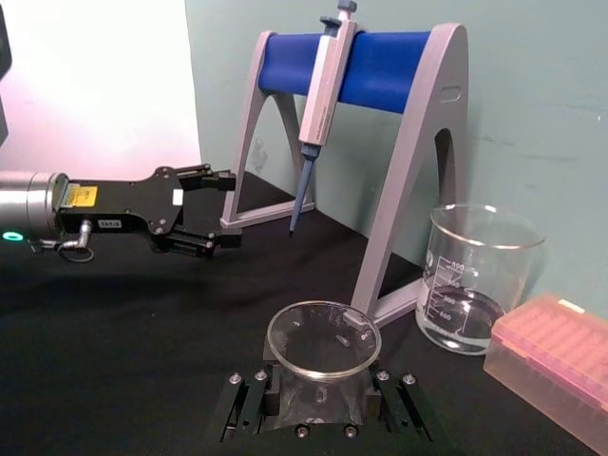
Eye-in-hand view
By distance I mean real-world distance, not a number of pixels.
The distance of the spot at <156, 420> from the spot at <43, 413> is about 0.08 m.
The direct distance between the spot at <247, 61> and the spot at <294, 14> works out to 0.18 m.
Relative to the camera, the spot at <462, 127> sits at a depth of 0.34 m.
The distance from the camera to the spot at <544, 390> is 0.28 m.
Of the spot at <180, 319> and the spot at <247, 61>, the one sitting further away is the spot at <247, 61>.
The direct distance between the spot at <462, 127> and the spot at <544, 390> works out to 0.23 m.
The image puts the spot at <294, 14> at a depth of 0.58 m.
